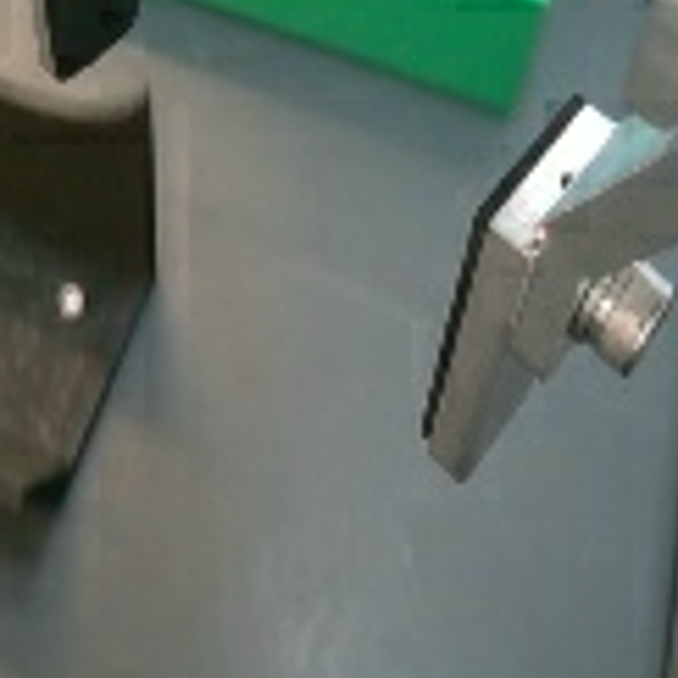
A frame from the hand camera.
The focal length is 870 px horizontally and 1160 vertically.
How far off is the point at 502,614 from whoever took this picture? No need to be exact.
30 centimetres

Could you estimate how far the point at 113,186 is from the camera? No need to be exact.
31 centimetres

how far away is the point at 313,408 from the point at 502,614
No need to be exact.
9 centimetres

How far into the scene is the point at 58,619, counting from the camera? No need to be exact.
28 centimetres

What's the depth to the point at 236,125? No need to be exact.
39 centimetres

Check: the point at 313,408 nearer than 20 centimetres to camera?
nope

